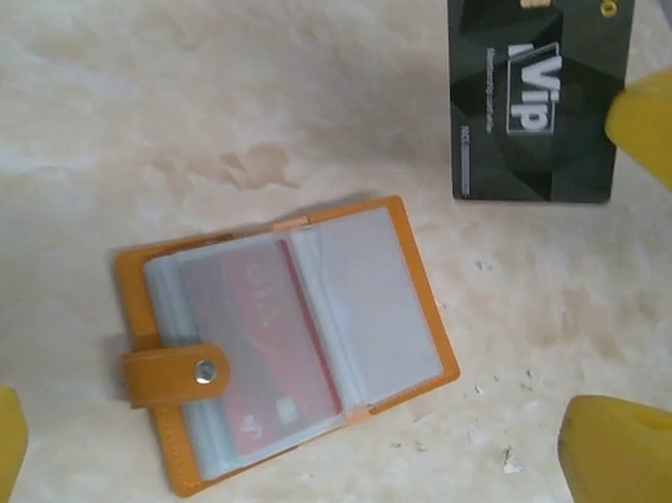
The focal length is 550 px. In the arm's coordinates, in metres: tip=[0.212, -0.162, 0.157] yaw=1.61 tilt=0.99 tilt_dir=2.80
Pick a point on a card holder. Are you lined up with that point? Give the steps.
Card holder: pixel (284, 332)
Where the gripper would land, going straight down: (107, 445)
Error right in the picture ≈ 0.068 m
Error up in the picture ≈ 0.049 m
Picture right, in the arm's axes = (cos(yaw), sin(yaw)) = (cos(1.61), sin(1.61)) = (-0.039, 0.999)
Picture up, in the arm's axes = (-sin(yaw), cos(yaw)) = (-0.999, -0.039)
Move = error right × picture right + error up × picture up = 0.068 × (-0.039, 0.999) + 0.049 × (-0.999, -0.039) = (-0.052, 0.066) m
Goal = tip + move = (0.212, -0.162) + (-0.052, 0.066) = (0.160, -0.096) m
Distance to move = √((-0.052)² + 0.066²) = 0.084 m
Lined up (within 0.02 m)? 0.084 ≥ 0.02, so no
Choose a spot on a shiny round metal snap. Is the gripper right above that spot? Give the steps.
Shiny round metal snap: pixel (204, 371)
Where the gripper would land, going straight down: (107, 445)
Error right in the picture ≈ 0.029 m
Error up in the picture ≈ 0.028 m
Picture right, in the arm's axes = (cos(yaw), sin(yaw)) = (cos(1.61), sin(1.61)) = (-0.039, 0.999)
Picture up, in the arm's axes = (-sin(yaw), cos(yaw)) = (-0.999, -0.039)
Move = error right × picture right + error up × picture up = 0.029 × (-0.039, 0.999) + 0.028 × (-0.999, -0.039) = (-0.029, 0.028) m
Goal = tip + move = (0.212, -0.162) + (-0.029, 0.028) = (0.183, -0.134) m
Distance to move = √((-0.029)² + 0.028²) = 0.040 m
Lined up (within 0.02 m)? 0.040 ≥ 0.02, so no
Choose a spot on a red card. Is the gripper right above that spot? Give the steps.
Red card: pixel (247, 299)
Where the gripper would land, going straight down: (107, 445)
Error right in the picture ≈ 0.049 m
Error up in the picture ≈ 0.062 m
Picture right, in the arm's axes = (cos(yaw), sin(yaw)) = (cos(1.61), sin(1.61)) = (-0.039, 0.999)
Picture up, in the arm's axes = (-sin(yaw), cos(yaw)) = (-0.999, -0.039)
Move = error right × picture right + error up × picture up = 0.049 × (-0.039, 0.999) + 0.062 × (-0.999, -0.039) = (-0.064, 0.047) m
Goal = tip + move = (0.212, -0.162) + (-0.064, 0.047) = (0.148, -0.115) m
Distance to move = √((-0.064)² + 0.047²) = 0.079 m
Lined up (within 0.02 m)? 0.079 ≥ 0.02, so no
